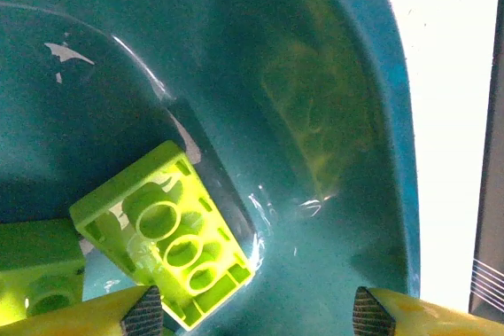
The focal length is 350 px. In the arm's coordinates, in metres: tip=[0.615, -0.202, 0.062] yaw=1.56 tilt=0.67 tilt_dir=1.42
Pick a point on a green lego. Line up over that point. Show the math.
Green lego: pixel (152, 218)
Going straight down, the gripper lands at: (207, 250)
Offset right in the picture ≈ -0.015 m
Offset up in the picture ≈ 0.020 m
Picture right, in the arm's axes = (cos(yaw), sin(yaw)) = (cos(1.56), sin(1.56)) = (0.011, 1.000)
Picture up, in the arm's axes = (-sin(yaw), cos(yaw)) = (-1.000, 0.011)
Move = offset right × picture right + offset up × picture up = -0.015 × (0.011, 1.000) + 0.020 × (-1.000, 0.011) = (-0.020, -0.015) m
New position = tip + move = (0.615, -0.202) + (-0.020, -0.015) = (0.595, -0.217) m
Length of the move = √((-0.020)² + (-0.015)²) = 0.025 m
Lined up before moving (within 0.02 m)? 0.025 ≥ 0.02, so no
